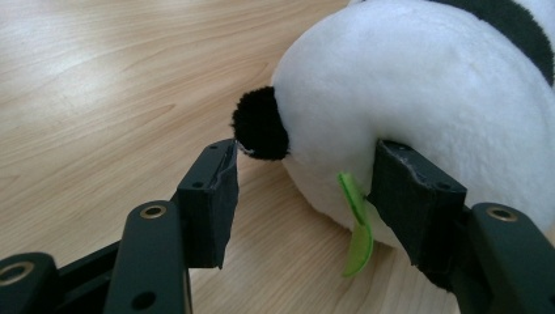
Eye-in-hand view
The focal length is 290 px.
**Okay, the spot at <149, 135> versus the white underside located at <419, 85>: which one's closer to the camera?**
white underside located at <419, 85>

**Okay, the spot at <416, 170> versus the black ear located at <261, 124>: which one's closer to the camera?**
spot at <416, 170>

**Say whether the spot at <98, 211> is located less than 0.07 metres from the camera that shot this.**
No.

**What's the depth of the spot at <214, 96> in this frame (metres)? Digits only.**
0.210

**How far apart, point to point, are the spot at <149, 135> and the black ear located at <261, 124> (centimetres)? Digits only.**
10.2

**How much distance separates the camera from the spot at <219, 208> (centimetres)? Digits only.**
7.8

